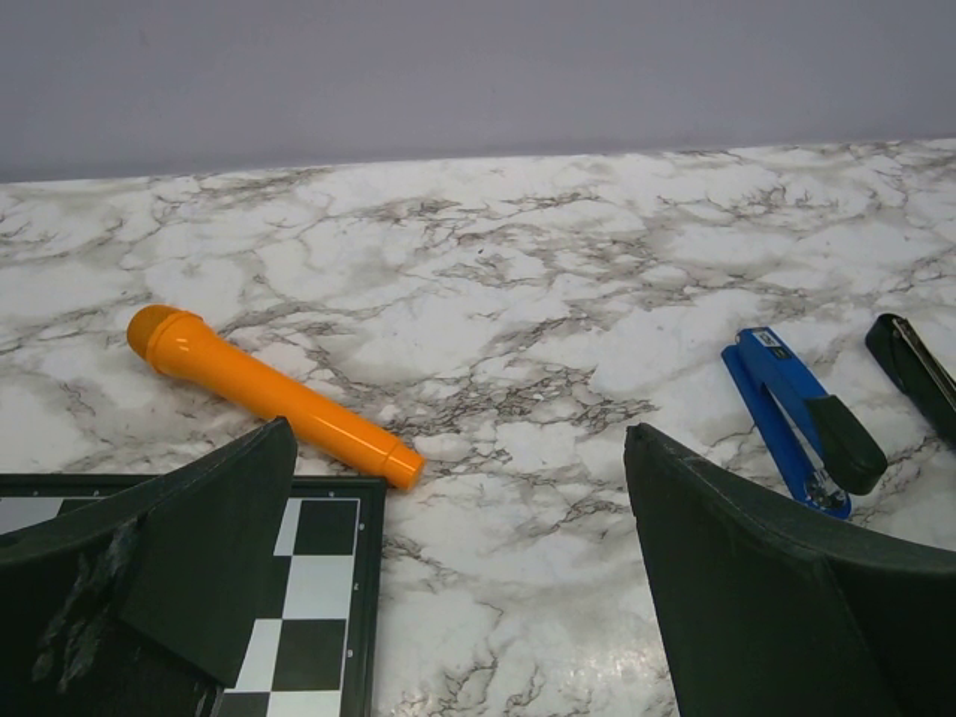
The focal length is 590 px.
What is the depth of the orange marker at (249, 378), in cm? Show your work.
Real size ≈ 23.0 cm
Edges: (132, 321), (423, 464)
Apparent size = √((423 - 132)² + (464 - 321)²) = 324 px
Distance from the camera = focal length · real size / apparent size = 590 · 23.0 / 324 = 41.9 cm
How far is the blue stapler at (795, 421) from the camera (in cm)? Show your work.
Real size ≈ 5.6 cm
Edges: (767, 445), (828, 395)
Apparent size = √((828 - 767)² + (445 - 395)²) = 79 px
Distance from the camera = focal length · real size / apparent size = 590 · 5.6 / 79 = 41.8 cm
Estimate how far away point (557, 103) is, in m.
0.599
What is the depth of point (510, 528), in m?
0.380
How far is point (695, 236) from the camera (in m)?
0.568
